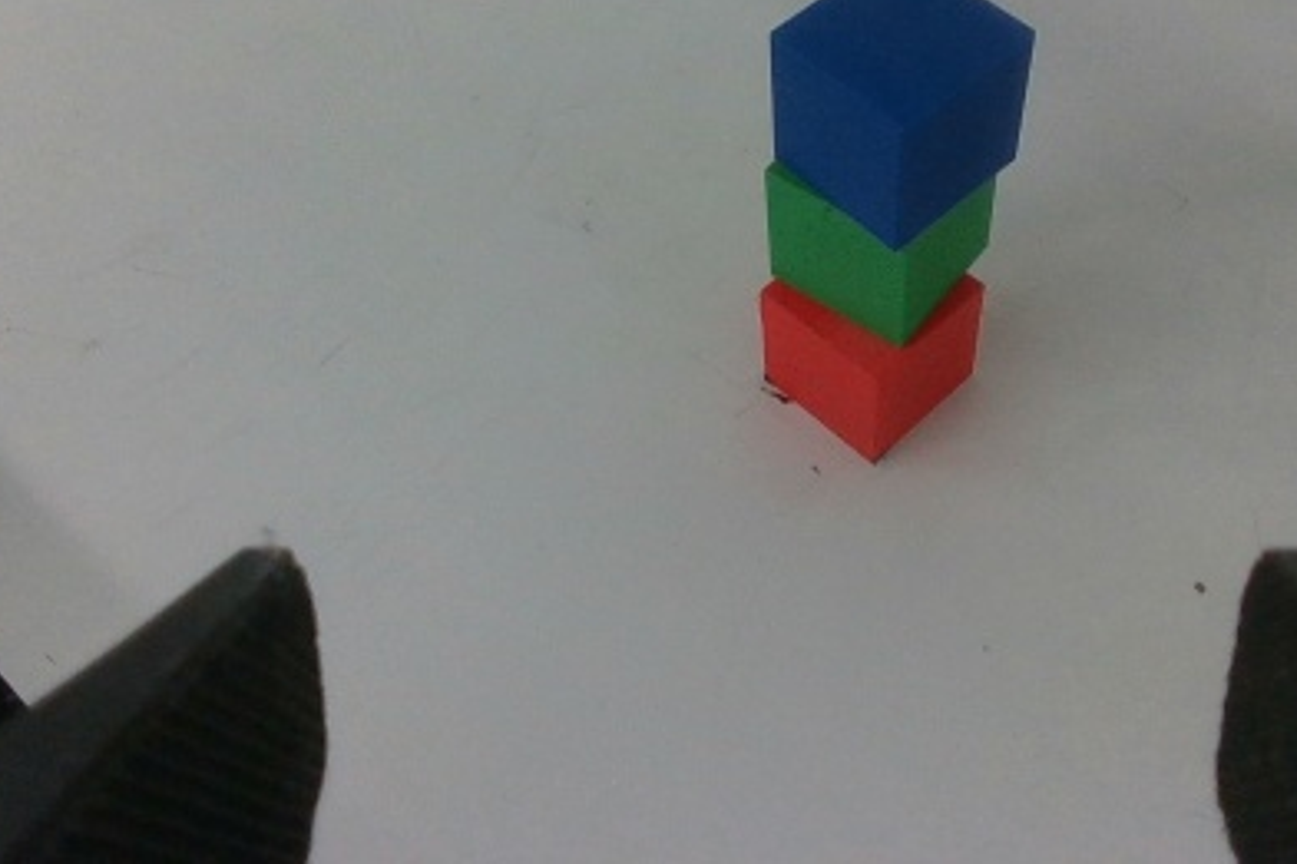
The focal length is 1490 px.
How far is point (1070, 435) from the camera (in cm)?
48.3
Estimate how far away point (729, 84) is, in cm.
59.1
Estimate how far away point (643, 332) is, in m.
0.518
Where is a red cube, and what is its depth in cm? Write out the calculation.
Position in the image: (865, 382)
Edges: (764, 372), (972, 365)
Size in pixels = √((972 - 764)² + (372 - 365)²) = 208 px
Physical size ≈ 6.7 cm
Distance = focal length × physical size / size in pixels = 1490 × 6.7 / 208 = 48.0 cm
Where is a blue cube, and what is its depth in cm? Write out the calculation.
Position in the image: (901, 54)
Edges: (800, 14), (996, 166)
Size in pixels = √((996 - 800)² + (166 - 14)²) = 248 px
Physical size ≈ 6.7 cm
Distance = focal length × physical size / size in pixels = 1490 × 6.7 / 248 = 40.3 cm
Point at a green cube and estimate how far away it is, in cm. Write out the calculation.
Position in the image: (878, 283)
Edges: (773, 248), (971, 263)
Size in pixels = √((971 - 773)² + (263 - 248)²) = 199 px
Physical size ≈ 5.8 cm
Distance = focal length × physical size / size in pixels = 1490 × 5.8 / 199 = 43.4 cm
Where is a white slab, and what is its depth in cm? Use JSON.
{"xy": [196, 196], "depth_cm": 57.0}
